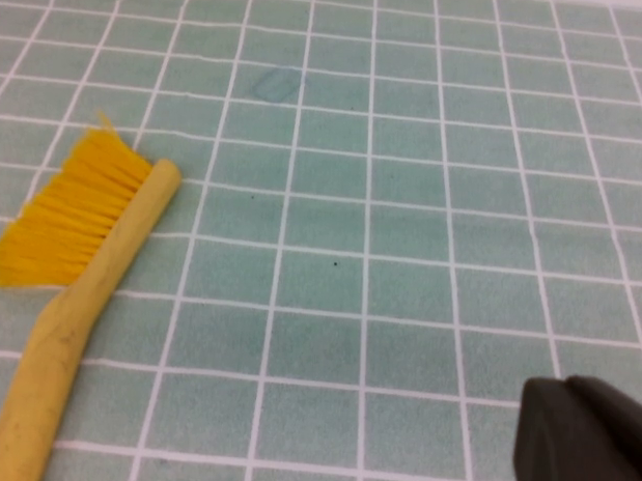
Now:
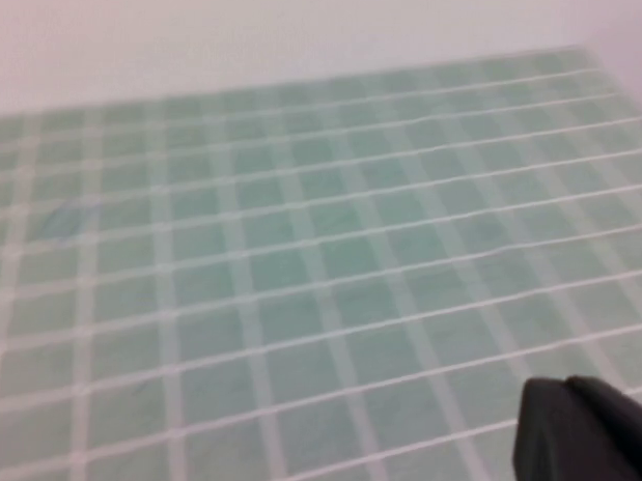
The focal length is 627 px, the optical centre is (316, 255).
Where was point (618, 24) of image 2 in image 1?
out of view
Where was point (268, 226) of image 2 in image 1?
[473, 140]
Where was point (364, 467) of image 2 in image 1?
hidden
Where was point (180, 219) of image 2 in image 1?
[386, 112]
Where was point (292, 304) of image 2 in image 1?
[486, 226]
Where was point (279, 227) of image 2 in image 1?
[485, 144]
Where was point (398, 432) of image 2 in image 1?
hidden
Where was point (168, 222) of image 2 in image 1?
[373, 112]
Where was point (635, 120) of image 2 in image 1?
out of view
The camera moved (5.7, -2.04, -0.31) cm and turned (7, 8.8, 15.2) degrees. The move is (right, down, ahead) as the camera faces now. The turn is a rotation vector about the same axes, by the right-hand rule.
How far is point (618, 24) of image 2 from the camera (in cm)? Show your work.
Same point in image 1: out of view, so can't triangulate
Depth ≈ 61.2 cm
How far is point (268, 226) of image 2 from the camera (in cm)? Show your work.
Same point in image 1: (473, 140)
Lens distortion: small
Without the rotation = (473, 140) rotated by (-7, -8.8, -15.2) degrees = (349, 196)
Shift in x = 349 - 268 = 81 px
Pixels from centre = 349 - 316 = 33 px
Depth = (focal length · move right - pixels from centre · move ahead) / shift = (627 · 5.7 - 33 · (-0.31)) / 81 = (3573.9 - (-10.23)) / 81 = 3584.13 / 81 = 44.2 cm
